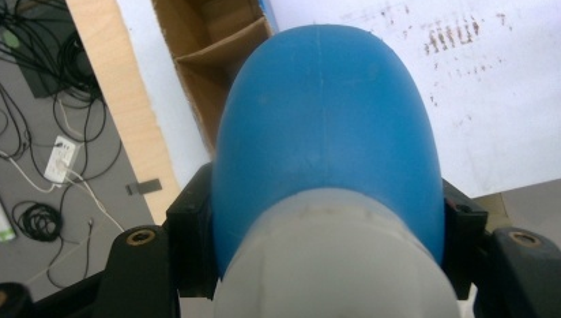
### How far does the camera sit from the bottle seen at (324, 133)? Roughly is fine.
Looks like 3 inches.

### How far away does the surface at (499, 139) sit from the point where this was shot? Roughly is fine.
Close to 17 inches.

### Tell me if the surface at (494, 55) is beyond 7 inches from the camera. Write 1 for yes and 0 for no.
1

